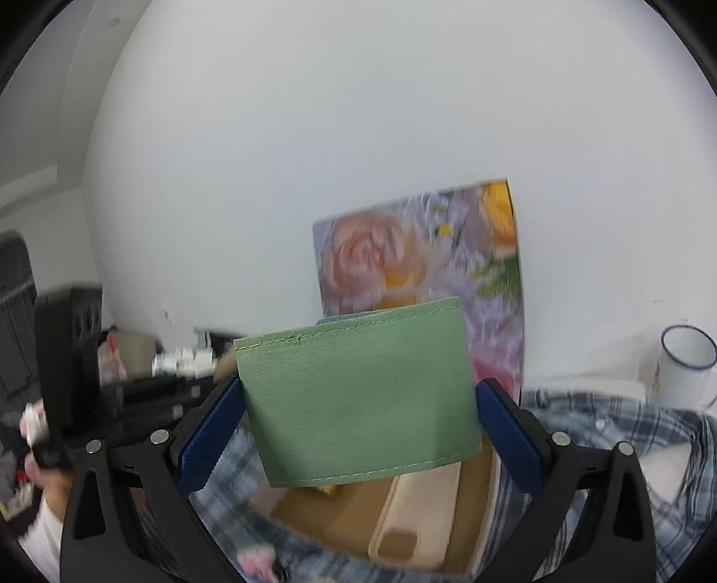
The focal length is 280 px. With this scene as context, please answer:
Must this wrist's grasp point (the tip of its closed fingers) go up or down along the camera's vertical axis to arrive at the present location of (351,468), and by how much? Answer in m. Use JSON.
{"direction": "down", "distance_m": 0.033}

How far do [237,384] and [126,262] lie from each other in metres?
1.571

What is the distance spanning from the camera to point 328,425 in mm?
101

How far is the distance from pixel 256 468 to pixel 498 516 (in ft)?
1.042

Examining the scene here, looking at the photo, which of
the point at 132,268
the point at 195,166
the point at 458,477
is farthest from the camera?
the point at 132,268

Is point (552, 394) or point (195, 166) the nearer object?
point (552, 394)

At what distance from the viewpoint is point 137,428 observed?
10.5cm

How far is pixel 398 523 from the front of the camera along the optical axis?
8.31 inches

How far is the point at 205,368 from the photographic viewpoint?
510mm

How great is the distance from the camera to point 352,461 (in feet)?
0.325

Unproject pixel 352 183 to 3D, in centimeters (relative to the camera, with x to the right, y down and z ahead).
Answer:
(-0.7, -17.1, 38.0)

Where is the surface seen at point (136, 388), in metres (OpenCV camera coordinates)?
(-0.165, 0.066, 0.148)

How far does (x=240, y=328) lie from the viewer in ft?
2.172

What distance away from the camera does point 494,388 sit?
0.092 metres

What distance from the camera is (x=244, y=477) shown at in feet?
1.021

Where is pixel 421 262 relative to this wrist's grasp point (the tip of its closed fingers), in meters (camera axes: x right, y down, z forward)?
(0.079, -0.084, 0.209)

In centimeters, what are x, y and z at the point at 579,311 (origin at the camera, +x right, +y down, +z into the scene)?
(30.5, 1.6, 28.9)

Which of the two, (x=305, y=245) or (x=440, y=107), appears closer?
(x=440, y=107)

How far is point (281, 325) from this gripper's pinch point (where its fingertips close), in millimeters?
471

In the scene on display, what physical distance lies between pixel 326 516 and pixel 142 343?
4.575 ft

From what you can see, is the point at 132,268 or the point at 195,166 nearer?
the point at 195,166

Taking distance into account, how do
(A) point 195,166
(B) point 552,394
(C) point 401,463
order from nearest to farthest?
(C) point 401,463
(B) point 552,394
(A) point 195,166

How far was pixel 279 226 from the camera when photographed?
18.71 inches

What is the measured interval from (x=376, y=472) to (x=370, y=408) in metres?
0.030

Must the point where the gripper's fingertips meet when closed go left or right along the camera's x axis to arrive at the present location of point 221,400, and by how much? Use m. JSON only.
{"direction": "left", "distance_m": 0.052}

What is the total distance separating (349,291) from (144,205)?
0.935 metres

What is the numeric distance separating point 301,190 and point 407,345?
0.396 metres
